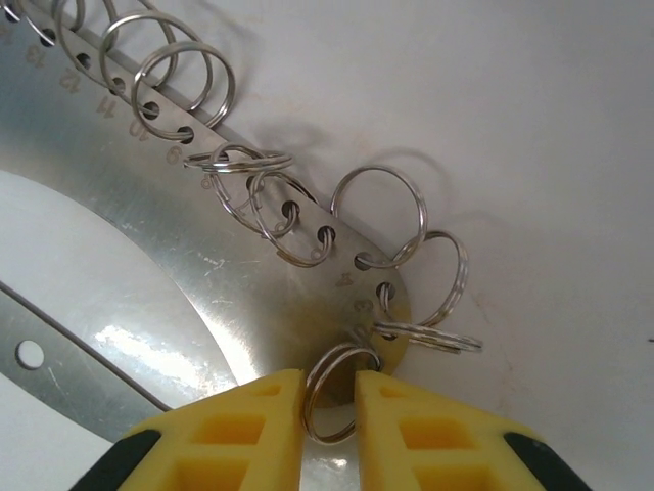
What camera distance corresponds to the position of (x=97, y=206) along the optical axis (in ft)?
0.325

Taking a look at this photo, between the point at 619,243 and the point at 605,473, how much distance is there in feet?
0.177

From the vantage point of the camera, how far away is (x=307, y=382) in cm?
9.3

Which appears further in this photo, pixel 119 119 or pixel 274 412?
pixel 119 119

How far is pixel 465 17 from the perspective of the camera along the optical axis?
89 mm

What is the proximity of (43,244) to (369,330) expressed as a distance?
85 millimetres

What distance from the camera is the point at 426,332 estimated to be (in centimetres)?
9.4

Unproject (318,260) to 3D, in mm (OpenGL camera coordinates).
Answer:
(-2, -4, -95)

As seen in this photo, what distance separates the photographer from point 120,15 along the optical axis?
9.4 cm

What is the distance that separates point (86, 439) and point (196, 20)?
0.357 ft

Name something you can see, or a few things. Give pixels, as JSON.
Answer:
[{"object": "end ring", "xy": [331, 394]}]

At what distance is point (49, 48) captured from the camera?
0.319 feet

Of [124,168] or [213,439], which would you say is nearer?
[213,439]

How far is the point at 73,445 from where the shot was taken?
10.4 centimetres

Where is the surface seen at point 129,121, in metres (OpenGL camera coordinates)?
(-0.048, 0.030, -0.097)

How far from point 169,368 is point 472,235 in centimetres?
8.1

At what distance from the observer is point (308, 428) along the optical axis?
90mm
